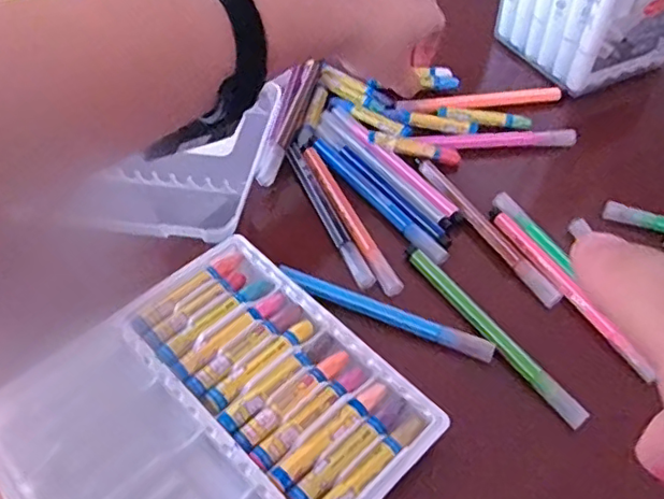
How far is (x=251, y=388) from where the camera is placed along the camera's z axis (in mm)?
302

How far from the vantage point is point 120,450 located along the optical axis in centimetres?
28.7

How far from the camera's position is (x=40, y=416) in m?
0.295

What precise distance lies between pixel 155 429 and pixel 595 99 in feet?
1.369

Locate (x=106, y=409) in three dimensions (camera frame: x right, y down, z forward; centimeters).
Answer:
(-11.0, 7.8, 29.8)

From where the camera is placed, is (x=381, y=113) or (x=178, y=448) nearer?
(x=178, y=448)

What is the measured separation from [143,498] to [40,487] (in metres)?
0.049

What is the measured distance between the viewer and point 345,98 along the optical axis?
0.465m

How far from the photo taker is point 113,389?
303 mm

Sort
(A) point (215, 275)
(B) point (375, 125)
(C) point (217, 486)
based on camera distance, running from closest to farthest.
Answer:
(C) point (217, 486) → (A) point (215, 275) → (B) point (375, 125)

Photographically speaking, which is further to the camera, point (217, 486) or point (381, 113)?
point (381, 113)

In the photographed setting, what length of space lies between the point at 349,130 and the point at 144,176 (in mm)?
146

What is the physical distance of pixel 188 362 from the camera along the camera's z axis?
0.310m

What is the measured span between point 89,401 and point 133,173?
0.537 ft

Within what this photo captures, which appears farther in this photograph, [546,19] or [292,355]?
[546,19]

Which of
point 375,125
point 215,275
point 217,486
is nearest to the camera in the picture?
point 217,486

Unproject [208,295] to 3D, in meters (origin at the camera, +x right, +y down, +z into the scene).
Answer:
(-0.068, 0.025, 0.335)

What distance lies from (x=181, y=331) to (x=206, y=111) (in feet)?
0.382

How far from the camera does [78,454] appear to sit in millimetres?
287

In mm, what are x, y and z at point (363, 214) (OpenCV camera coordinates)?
(20, -22, 388)

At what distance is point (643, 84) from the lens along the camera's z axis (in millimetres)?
502

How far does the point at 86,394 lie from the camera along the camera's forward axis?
0.301m

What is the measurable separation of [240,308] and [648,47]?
0.375m
